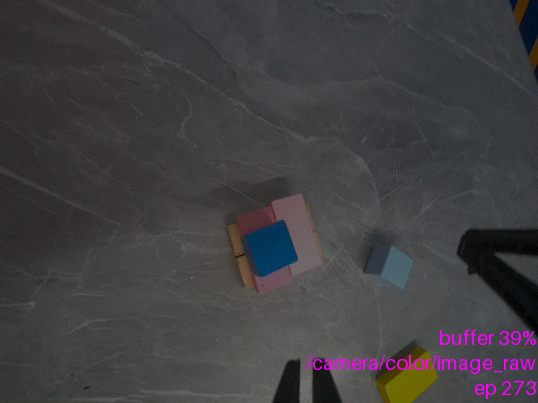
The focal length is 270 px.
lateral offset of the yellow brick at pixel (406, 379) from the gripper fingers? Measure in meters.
Right: 0.101 m.
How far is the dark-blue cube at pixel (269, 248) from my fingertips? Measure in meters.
0.103 m.
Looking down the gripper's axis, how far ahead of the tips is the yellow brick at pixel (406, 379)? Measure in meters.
0.111 m.
